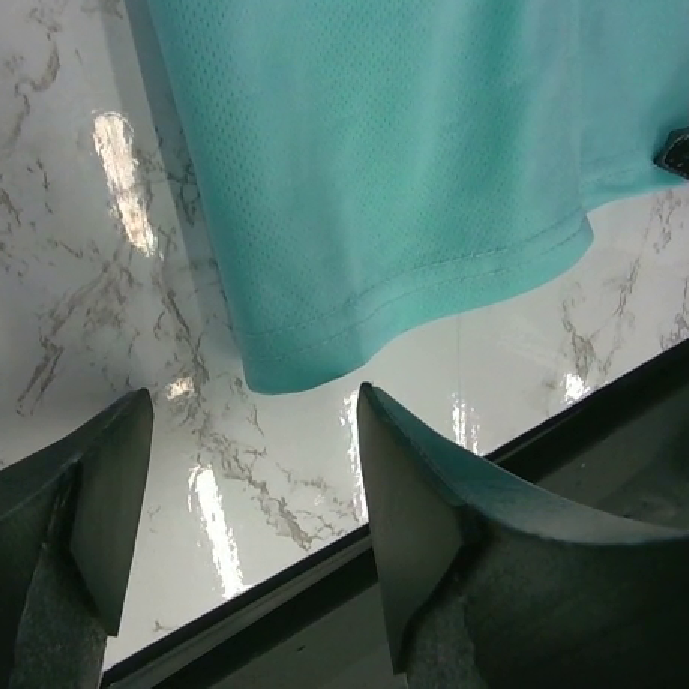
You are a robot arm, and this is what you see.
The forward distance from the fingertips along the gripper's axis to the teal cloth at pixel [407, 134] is 5.5 cm.
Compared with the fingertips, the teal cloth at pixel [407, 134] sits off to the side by 4.1 cm right.
